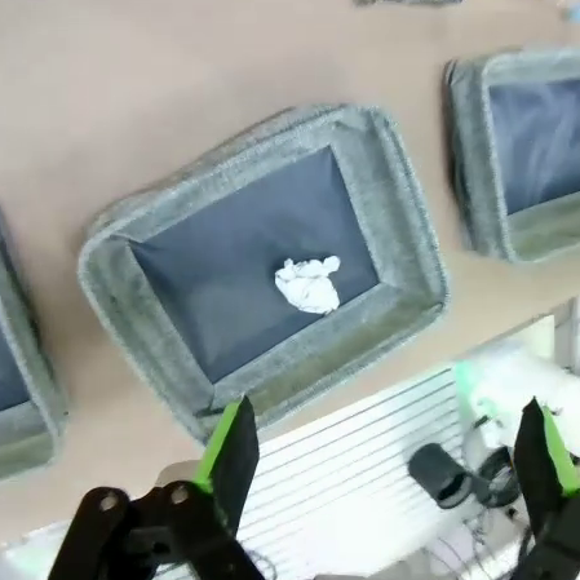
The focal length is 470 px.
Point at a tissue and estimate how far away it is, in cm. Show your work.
Position in the image: (308, 283)
Opposite edges: (275, 285), (332, 285)
Span in pixels = 332 − 275 = 57 px
Actual span ≈ 5.6 cm
Depth = focal length × actual span / span in pixels = 470 × 5.6 / 57 = 46.2 cm
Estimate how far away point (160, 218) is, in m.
0.38
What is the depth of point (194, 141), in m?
0.41
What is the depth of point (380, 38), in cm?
47.5
